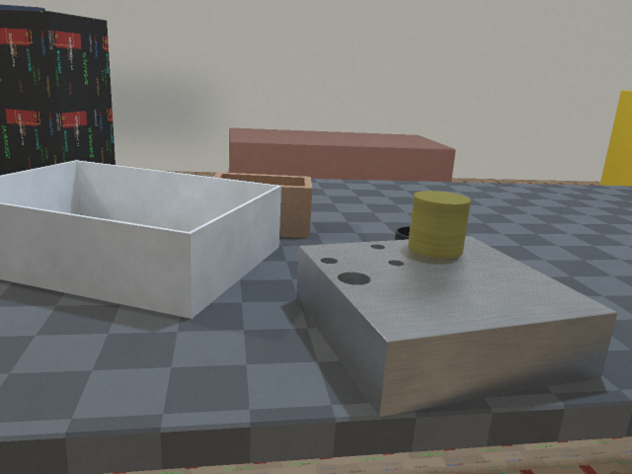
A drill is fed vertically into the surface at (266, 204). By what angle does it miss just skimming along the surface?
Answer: About 0°
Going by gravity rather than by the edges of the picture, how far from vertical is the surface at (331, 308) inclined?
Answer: About 0°
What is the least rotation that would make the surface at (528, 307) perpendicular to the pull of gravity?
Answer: About 0°
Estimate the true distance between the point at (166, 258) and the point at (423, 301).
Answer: About 0.206 m
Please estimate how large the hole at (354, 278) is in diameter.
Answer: About 0.026 m
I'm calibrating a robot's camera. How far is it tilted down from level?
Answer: About 18°
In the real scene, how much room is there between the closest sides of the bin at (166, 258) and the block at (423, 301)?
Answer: About 0.067 m
